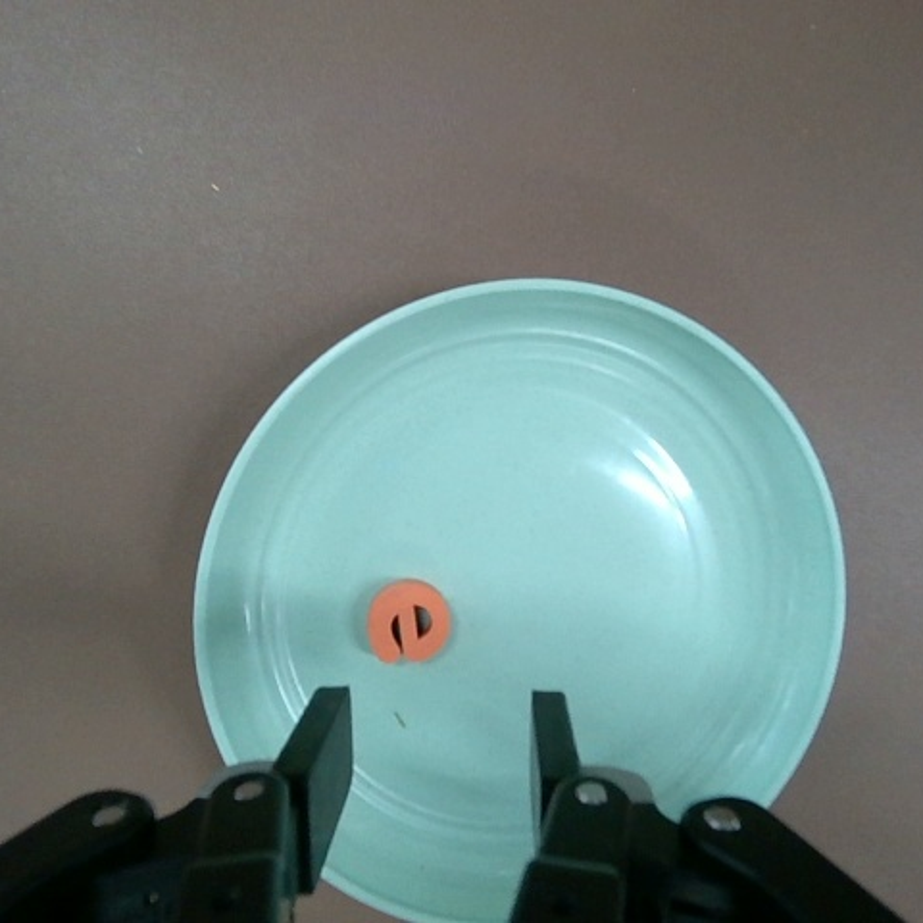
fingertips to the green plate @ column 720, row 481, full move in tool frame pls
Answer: right 8.6 centimetres, then up 4.5 centimetres, then forward 8.4 centimetres
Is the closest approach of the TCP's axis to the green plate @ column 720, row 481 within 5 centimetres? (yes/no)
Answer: no
